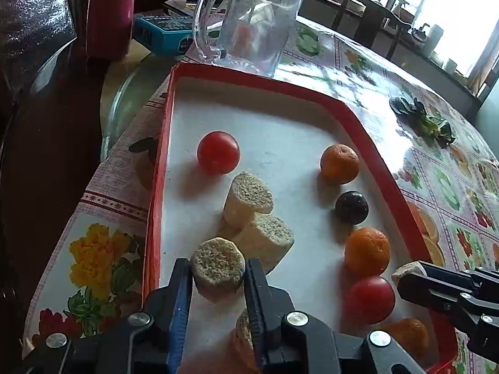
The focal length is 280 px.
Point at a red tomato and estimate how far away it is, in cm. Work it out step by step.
Position in the image: (219, 150)
Edge pixels: (216, 131), (220, 174)
Size in the image = √((220 − 216)² + (174 − 131)²) = 43 px
True size ≈ 3.1 cm
Depth = focal length × true size / size in the image = 280 × 3.1 / 43 = 20.2 cm
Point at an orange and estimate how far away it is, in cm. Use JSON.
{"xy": [338, 161], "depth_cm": 21.8}
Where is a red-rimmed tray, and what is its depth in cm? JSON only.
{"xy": [281, 124], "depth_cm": 27.3}
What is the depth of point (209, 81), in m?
0.275
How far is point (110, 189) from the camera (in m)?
0.180
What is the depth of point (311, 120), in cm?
29.3
